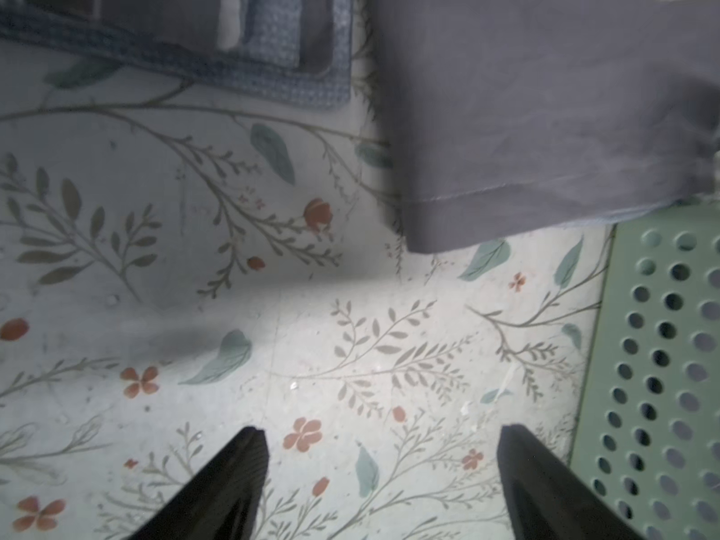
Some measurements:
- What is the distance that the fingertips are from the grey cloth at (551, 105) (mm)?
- 139 millimetres.
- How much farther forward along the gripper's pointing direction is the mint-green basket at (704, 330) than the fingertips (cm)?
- 5.6 centimetres.
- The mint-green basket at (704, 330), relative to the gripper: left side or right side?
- Right.
